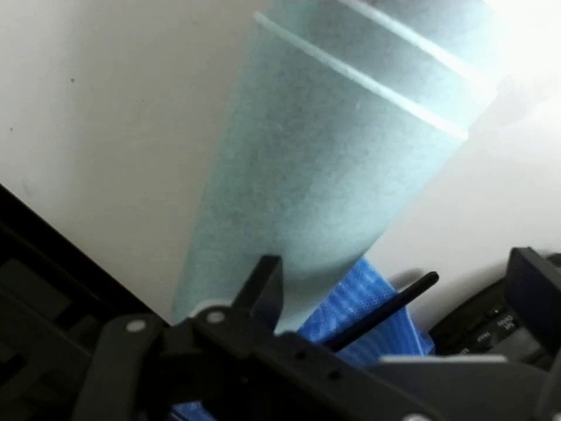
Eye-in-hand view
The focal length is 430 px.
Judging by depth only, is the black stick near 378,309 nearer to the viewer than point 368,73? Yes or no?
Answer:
no
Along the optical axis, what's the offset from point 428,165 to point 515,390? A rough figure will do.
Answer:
-2 in
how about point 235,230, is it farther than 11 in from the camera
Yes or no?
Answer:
no
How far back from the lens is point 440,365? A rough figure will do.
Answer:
4 in
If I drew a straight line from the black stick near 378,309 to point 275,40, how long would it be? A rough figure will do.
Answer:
6 in
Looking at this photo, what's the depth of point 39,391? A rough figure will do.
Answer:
8 in
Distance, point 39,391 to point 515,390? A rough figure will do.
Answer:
8 in
